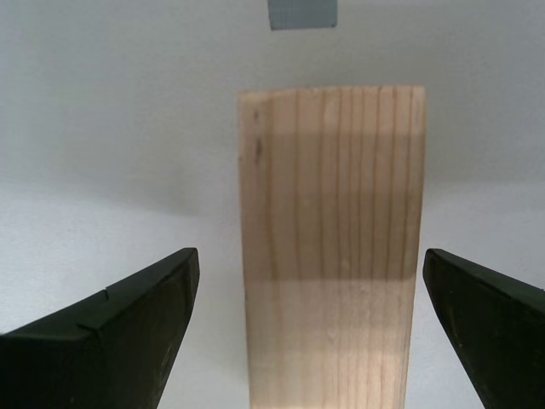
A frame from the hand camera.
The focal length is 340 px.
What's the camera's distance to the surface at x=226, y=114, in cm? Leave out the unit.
12.0
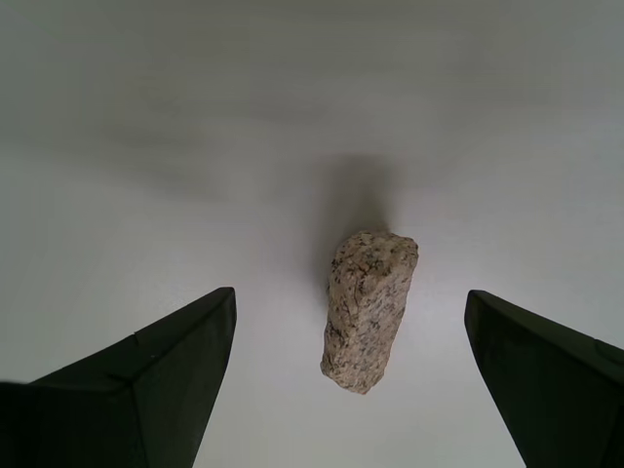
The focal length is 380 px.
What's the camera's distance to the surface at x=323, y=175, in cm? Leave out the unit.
13.5
